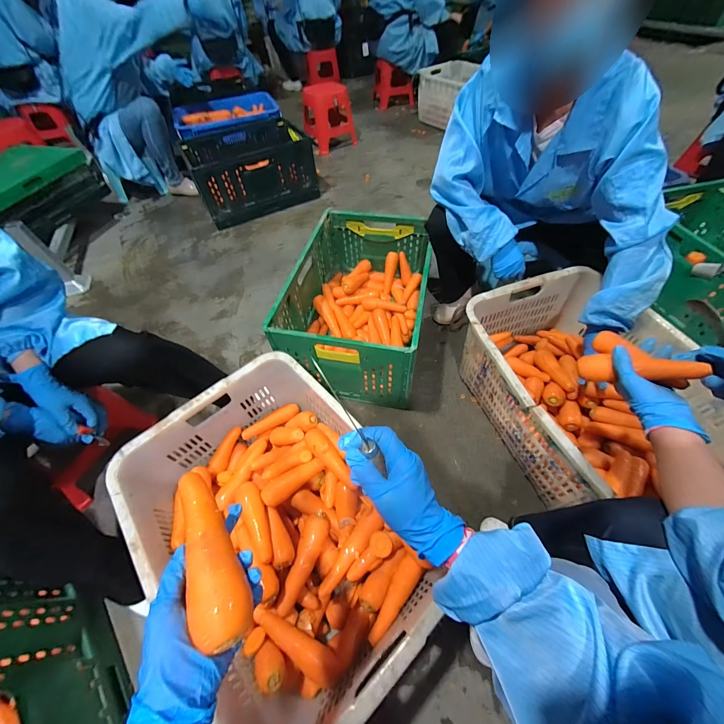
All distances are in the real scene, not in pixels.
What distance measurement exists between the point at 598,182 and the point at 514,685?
0.91 m

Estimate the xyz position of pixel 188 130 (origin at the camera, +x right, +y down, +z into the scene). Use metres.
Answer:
(-1.026, -1.365, 1.817)

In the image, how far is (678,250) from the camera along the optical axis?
967 mm

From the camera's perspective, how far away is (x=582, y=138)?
2.165 feet

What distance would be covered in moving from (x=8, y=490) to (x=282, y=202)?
1.61m

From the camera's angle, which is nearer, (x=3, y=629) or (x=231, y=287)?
(x=3, y=629)

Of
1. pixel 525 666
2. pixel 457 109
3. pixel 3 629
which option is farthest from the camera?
pixel 457 109

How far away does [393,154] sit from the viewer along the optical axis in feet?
6.67

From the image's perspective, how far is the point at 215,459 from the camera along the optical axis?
0.79 metres

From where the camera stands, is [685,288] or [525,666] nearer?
[525,666]

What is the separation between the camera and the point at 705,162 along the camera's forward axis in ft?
4.68

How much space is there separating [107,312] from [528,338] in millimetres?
1643

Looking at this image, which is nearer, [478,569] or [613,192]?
[478,569]

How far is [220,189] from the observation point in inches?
60.11

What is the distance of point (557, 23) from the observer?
1.767ft

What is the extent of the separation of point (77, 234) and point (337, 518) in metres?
1.99

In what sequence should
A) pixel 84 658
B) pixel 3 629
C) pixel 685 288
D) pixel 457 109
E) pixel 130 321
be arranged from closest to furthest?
pixel 3 629
pixel 84 658
pixel 457 109
pixel 685 288
pixel 130 321

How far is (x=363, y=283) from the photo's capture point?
117.6 centimetres

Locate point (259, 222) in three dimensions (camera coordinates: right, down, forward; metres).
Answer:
(-0.560, -0.763, 1.689)

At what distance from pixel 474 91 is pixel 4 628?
1397mm

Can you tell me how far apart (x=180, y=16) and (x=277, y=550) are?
2.15m

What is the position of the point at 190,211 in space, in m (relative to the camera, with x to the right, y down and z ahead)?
(-0.993, -0.871, 1.783)

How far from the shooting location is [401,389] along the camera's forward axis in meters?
0.87
